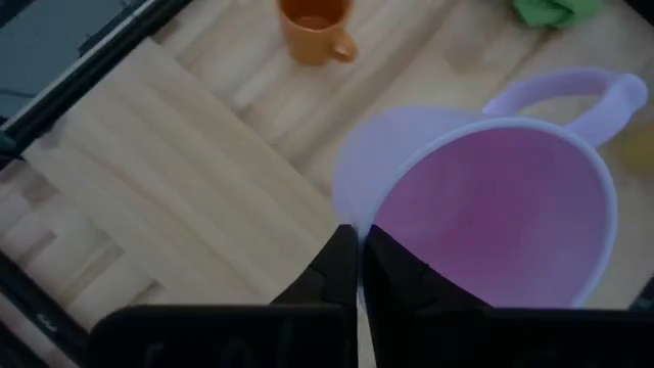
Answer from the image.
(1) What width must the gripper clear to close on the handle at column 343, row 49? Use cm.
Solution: ~3.0 cm
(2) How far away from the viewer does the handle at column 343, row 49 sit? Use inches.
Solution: ~14.6 in
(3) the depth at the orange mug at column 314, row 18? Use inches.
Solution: ~16.5 in
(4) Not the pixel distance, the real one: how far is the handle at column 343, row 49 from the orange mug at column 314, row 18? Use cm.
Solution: ~8.4 cm
